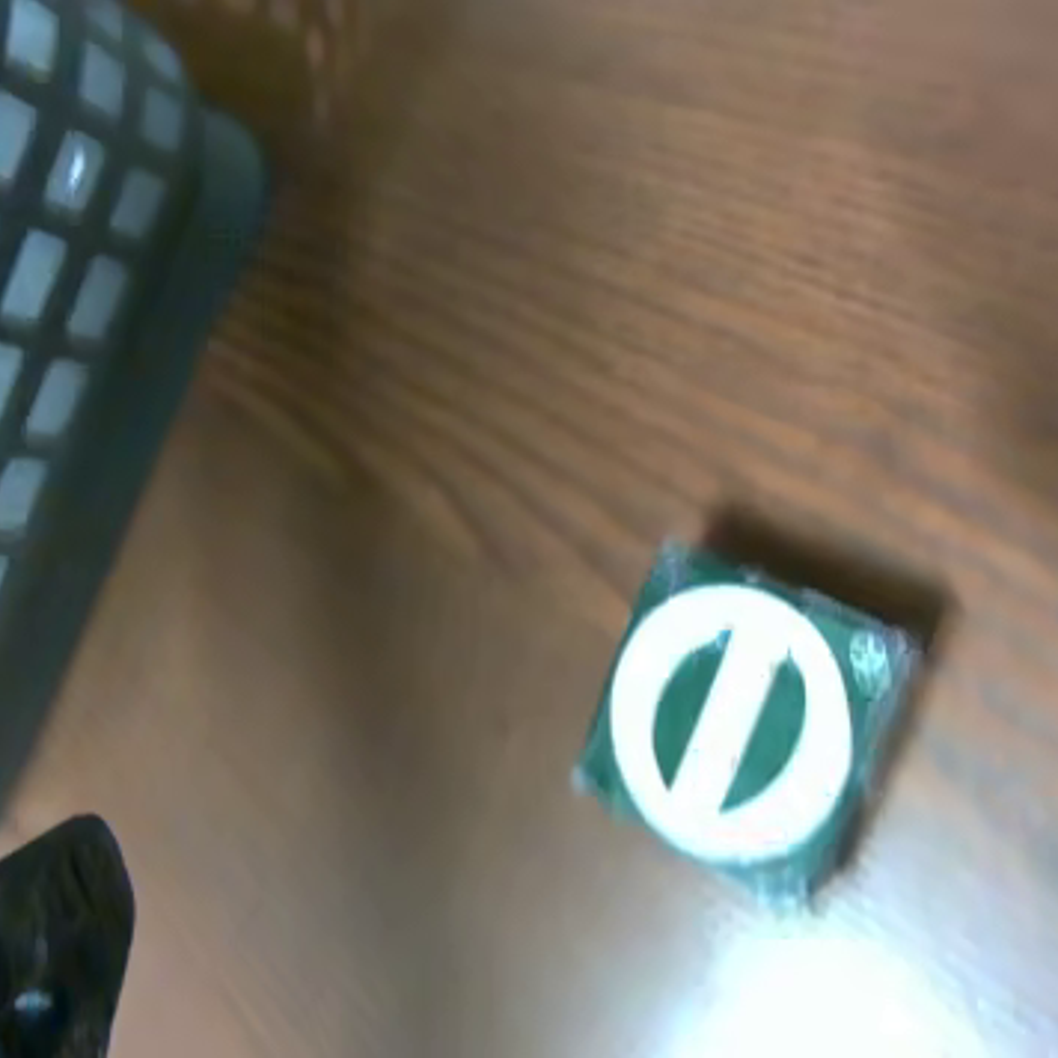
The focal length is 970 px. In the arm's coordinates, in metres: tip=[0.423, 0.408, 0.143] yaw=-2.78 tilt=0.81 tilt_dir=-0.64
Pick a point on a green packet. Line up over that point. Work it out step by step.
Green packet: at (759, 673)
Spot straight below the gripper: (906, 800)
Error right in the picture ≈ -0.025 m
Error up in the picture ≈ 0.028 m
Picture right, in the arm's axes = (cos(yaw), sin(yaw)) = (cos(-2.78), sin(-2.78)) = (-0.935, -0.354)
Picture up, in the arm's axes = (-sin(yaw), cos(yaw)) = (0.354, -0.935)
Move = error right × picture right + error up × picture up = -0.025 × (-0.935, -0.354) + 0.028 × (0.354, -0.935) = (0.033, -0.017) m
Goal = tip + move = (0.423, 0.408) + (0.033, -0.017) = (0.456, 0.391) m
Length of the move = √(0.033² + (-0.017)²) = 0.037 m
Lined up before moving (within 0.02 m)? 0.037 ≥ 0.02, so no
